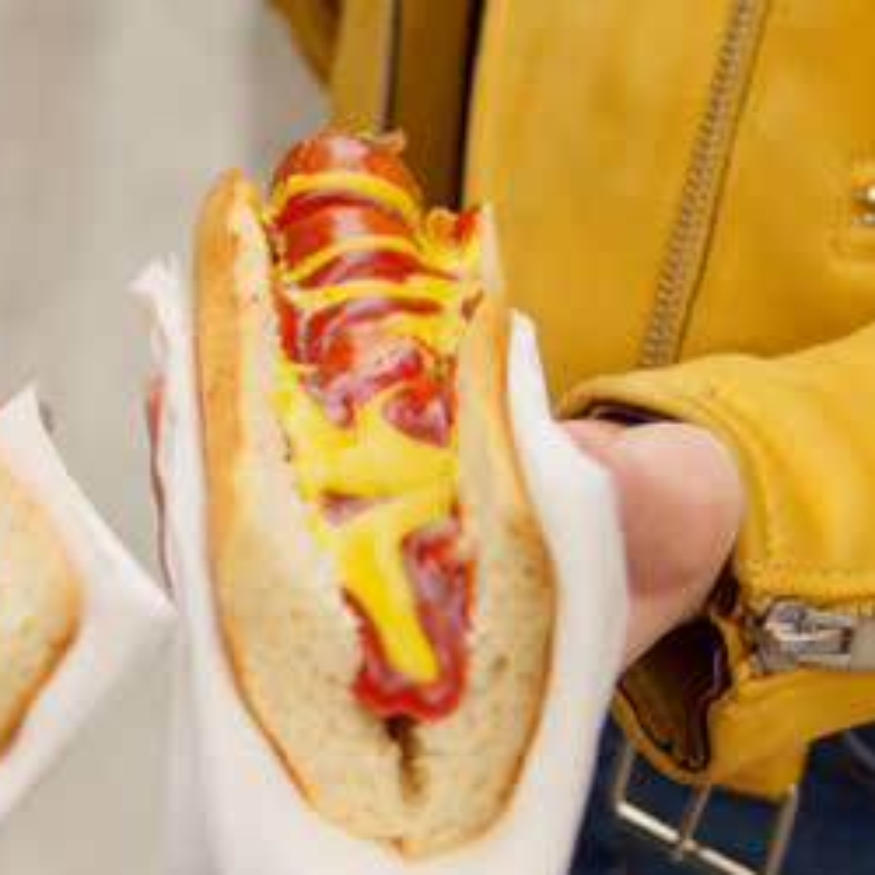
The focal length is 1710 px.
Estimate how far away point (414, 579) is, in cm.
31.7
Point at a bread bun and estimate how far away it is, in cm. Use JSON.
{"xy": [309, 586], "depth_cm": 31.3}
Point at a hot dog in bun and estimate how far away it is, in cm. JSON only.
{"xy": [372, 491], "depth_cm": 33.0}
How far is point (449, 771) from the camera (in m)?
0.31
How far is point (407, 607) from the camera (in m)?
0.31
